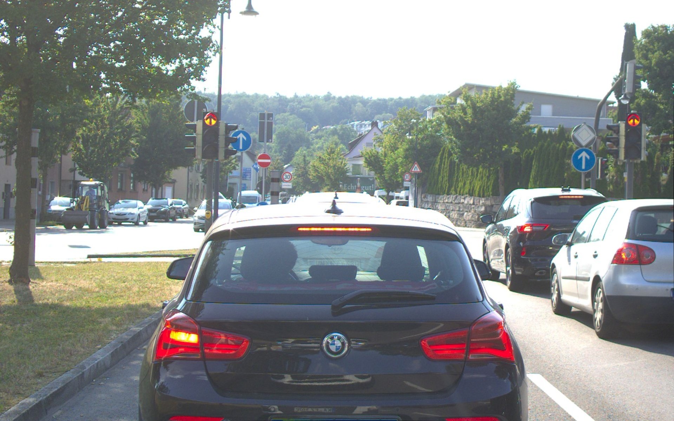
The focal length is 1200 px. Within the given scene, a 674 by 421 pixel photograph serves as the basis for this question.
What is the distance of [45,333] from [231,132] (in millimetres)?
17513

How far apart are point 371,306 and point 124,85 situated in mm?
13452

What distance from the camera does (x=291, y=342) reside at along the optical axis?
4885 millimetres

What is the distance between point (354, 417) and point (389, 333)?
377 mm

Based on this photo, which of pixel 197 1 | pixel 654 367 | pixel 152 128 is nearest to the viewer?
pixel 654 367

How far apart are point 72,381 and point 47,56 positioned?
9.42m

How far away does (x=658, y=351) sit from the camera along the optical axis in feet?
38.5

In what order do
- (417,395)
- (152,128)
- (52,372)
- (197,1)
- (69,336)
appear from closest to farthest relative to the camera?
(417,395)
(52,372)
(69,336)
(197,1)
(152,128)

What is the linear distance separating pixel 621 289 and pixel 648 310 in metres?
0.36

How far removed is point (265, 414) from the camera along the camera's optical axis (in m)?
4.76

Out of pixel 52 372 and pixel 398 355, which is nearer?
pixel 398 355

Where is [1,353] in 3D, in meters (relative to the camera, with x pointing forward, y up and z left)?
(10.15, -1.24, 2.82)

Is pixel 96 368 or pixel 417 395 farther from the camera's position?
pixel 96 368

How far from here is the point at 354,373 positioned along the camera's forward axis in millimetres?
4882

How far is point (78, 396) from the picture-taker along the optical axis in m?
8.65

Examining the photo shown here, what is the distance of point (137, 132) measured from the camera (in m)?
77.1

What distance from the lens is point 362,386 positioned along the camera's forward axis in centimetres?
488

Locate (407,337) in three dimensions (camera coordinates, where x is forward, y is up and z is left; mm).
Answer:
(4894, -530, -297)

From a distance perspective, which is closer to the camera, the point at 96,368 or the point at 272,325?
the point at 272,325

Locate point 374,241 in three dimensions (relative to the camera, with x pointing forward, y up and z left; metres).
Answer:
(5.33, -0.15, -0.18)

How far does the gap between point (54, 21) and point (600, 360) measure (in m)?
7.95

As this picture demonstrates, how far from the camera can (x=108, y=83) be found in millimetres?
15990

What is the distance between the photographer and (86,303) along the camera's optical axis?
14.9m
